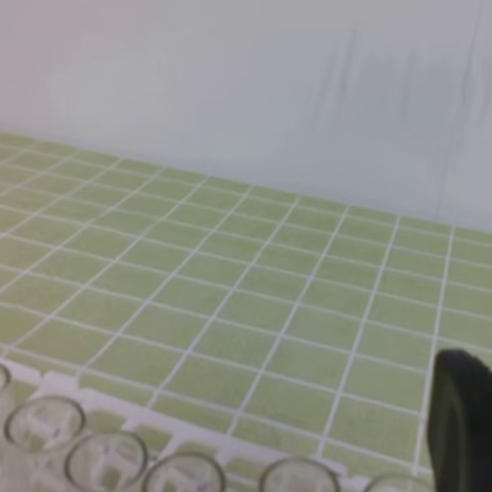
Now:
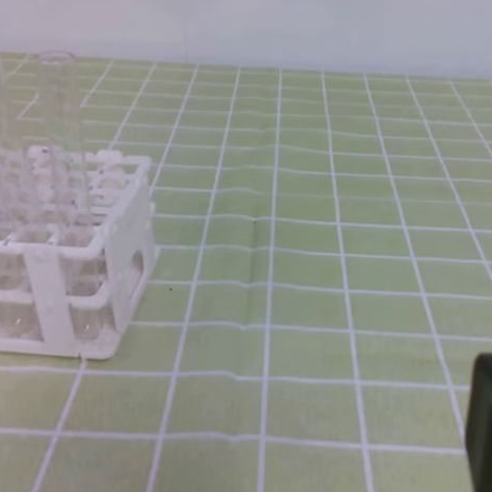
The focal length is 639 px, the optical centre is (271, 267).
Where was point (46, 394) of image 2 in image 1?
out of view
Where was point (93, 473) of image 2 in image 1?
out of view
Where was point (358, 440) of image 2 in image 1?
out of view
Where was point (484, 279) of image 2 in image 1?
out of view
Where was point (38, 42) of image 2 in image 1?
[265, 175]
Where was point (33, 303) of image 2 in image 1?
out of view
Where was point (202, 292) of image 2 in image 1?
out of view
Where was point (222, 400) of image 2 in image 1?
out of view
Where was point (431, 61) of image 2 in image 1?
out of view
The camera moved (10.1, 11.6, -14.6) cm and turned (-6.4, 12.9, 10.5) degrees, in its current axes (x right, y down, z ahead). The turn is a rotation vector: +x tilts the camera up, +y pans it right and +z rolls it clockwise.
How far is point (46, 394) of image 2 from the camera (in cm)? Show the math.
Same point in image 1: out of view, so can't triangulate
Depth ~ 31.4 cm
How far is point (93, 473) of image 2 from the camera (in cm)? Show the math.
Same point in image 1: out of view, so can't triangulate
Depth ~ 27.8 cm
